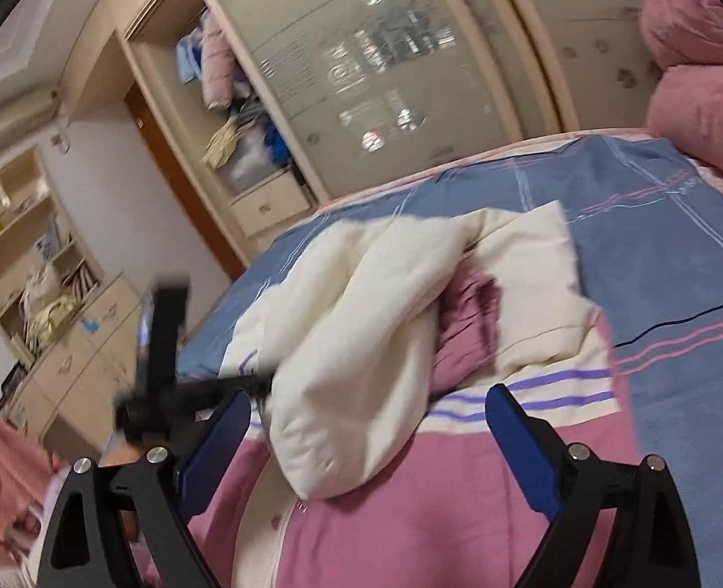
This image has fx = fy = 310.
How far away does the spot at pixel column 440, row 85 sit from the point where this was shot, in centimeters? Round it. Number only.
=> 80
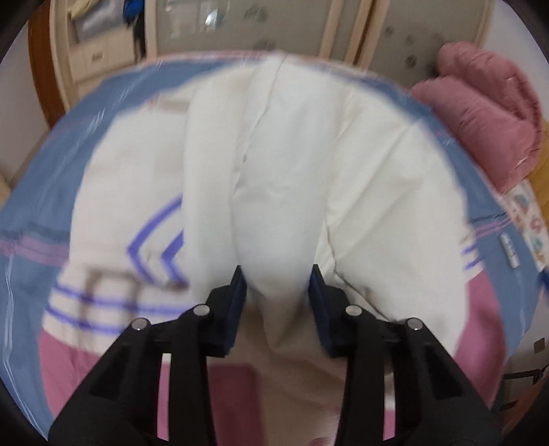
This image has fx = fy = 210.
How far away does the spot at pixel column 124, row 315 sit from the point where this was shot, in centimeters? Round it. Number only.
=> 13
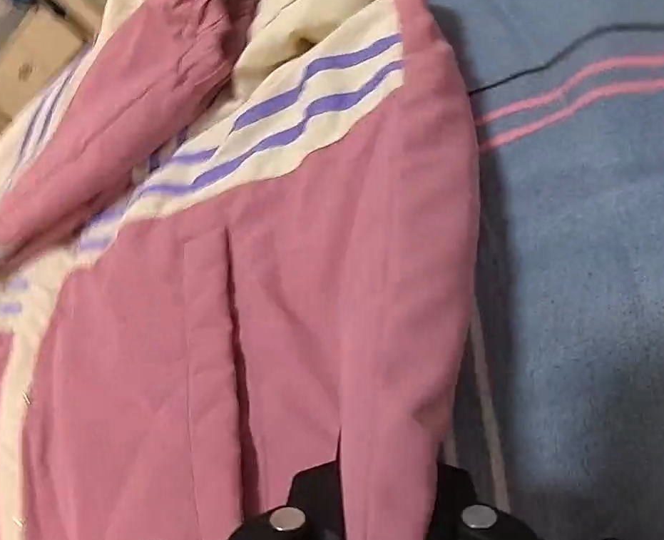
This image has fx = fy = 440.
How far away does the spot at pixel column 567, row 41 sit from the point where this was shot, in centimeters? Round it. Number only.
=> 17
